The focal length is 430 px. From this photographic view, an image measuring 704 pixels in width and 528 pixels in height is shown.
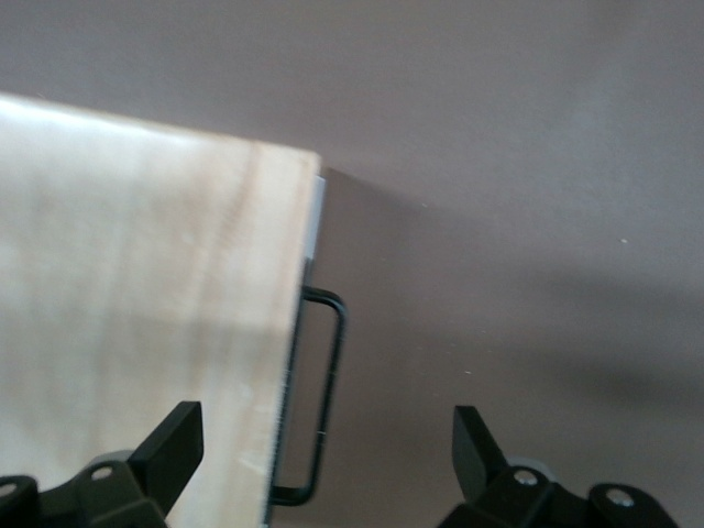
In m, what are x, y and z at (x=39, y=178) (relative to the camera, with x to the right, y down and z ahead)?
(-0.163, -0.046, 0.217)

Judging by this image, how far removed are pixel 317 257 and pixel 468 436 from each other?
1.066 feet

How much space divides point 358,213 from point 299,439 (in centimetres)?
25.9

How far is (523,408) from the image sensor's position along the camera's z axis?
1.568ft

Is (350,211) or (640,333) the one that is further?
(640,333)

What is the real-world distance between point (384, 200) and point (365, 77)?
0.390 feet

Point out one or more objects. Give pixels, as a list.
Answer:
- black wire handle [330, 375]

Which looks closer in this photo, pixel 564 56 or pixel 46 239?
pixel 46 239

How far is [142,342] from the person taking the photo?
0.772ft

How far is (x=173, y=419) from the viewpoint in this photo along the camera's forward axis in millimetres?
134

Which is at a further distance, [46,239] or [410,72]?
[410,72]

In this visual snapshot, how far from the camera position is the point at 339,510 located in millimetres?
495

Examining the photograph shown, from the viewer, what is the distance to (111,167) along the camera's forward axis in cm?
21.8

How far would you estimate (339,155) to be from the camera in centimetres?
42.1

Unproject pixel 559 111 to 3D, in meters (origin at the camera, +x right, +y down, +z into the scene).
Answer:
(0.202, -0.156, 0.420)

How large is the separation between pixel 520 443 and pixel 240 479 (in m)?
0.356

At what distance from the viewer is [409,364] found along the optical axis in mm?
464

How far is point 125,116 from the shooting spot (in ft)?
1.336
